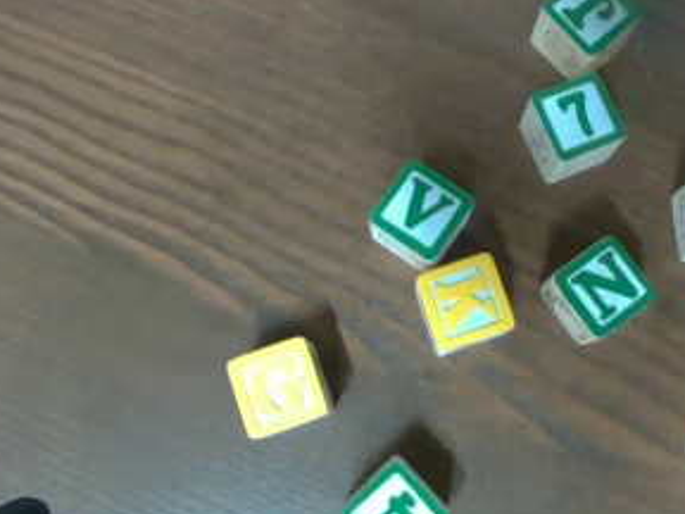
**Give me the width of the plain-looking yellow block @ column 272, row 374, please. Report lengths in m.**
0.032

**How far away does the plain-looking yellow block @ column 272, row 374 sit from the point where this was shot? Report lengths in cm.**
28.2

